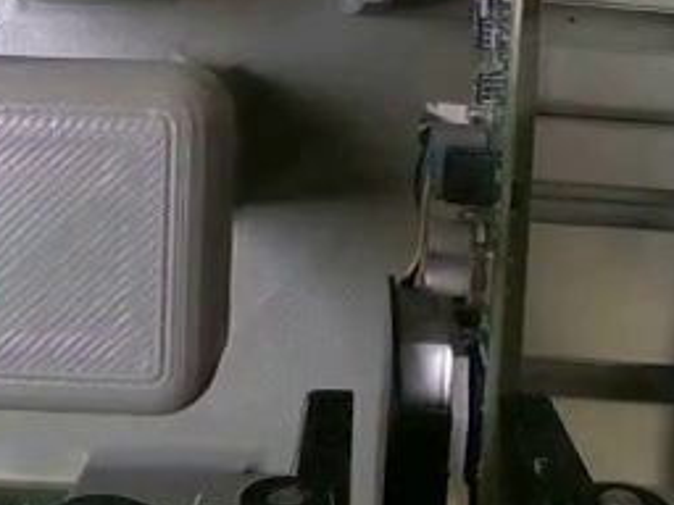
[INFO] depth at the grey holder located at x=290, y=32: 0.219 m
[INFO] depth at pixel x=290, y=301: 0.228 m
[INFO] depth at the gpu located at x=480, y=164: 0.150 m
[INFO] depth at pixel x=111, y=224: 0.081 m
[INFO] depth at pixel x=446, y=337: 0.152 m
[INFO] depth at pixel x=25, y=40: 0.218 m
